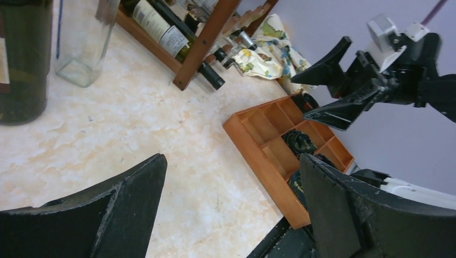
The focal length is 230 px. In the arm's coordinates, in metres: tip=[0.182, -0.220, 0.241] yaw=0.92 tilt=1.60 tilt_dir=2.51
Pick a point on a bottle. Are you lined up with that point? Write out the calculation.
Bottle: pixel (26, 14)
Going straight down, the gripper lands at: (134, 247)
Offset right in the image ≈ -0.172 m
Offset up in the image ≈ 0.119 m
Image right, in the arm's axes = (cos(yaw), sin(yaw)) = (cos(0.92), sin(0.92)) = (0.606, 0.796)
Image up, in the arm's axes = (-sin(yaw), cos(yaw)) = (-0.796, 0.606)
Move = offset right * image right + offset up * image up = -0.172 * (0.606, 0.796) + 0.119 * (-0.796, 0.606) = (-0.199, -0.065) m
Goal = tip + move = (0.182, -0.220) + (-0.199, -0.065) = (-0.017, -0.285) m
Length of the move = sqrt((-0.199)^2 + (-0.065)^2) = 0.209 m
Lined up (within 0.02 m)? 0.209 >= 0.02, so no
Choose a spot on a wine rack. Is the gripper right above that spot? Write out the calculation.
Wine rack: pixel (220, 24)
Going straight down, the gripper lands at: (134, 247)
Offset right in the image ≈ 0.009 m
Offset up in the image ≈ 0.310 m
Image right, in the arm's axes = (cos(yaw), sin(yaw)) = (cos(0.92), sin(0.92)) = (0.606, 0.796)
Image up, in the arm's axes = (-sin(yaw), cos(yaw)) = (-0.796, 0.606)
Move = offset right * image right + offset up * image up = 0.009 * (0.606, 0.796) + 0.310 * (-0.796, 0.606) = (-0.241, 0.195) m
Goal = tip + move = (0.182, -0.220) + (-0.241, 0.195) = (-0.059, -0.025) m
Length of the move = sqrt((-0.241)^2 + 0.195^2) = 0.310 m
Lined up (within 0.02 m)? 0.310 >= 0.02, so no
